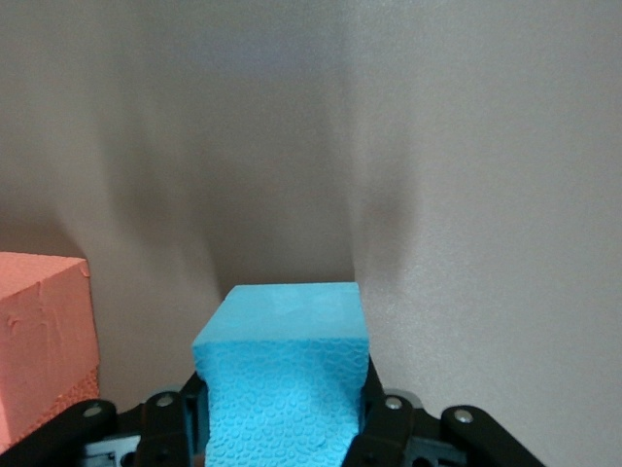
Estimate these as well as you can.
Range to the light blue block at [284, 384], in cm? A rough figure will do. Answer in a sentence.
The distance from the camera to the light blue block at [284, 384] is 12 cm.

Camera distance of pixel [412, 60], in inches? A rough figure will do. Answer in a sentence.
Pixel [412, 60] has a depth from the camera of 6 in.

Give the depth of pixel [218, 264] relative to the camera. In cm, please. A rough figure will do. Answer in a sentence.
In camera coordinates, pixel [218, 264] has a depth of 19 cm.

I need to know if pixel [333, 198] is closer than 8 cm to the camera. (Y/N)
N

